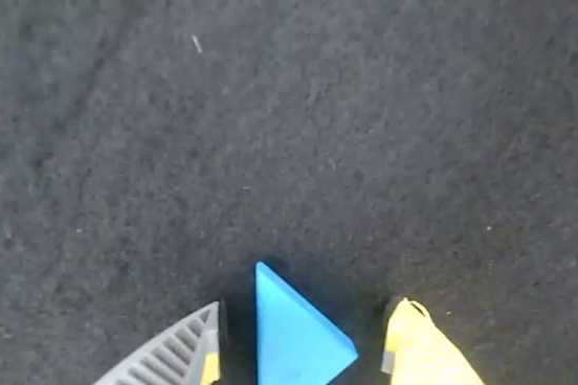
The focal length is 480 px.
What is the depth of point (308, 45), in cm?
9.3
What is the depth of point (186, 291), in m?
0.110
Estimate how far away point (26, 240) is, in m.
0.104
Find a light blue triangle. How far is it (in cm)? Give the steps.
Pixel: (293, 349)
Edges: (257, 349), (354, 347)
Size in pixels = sqrt((354 - 257)^2 + (349 - 347)^2) = 97 px
Actual size: about 2.3 cm
Depth = focal length * actual size / size in pixels = 480 * 2.3 / 97 = 11.4 cm
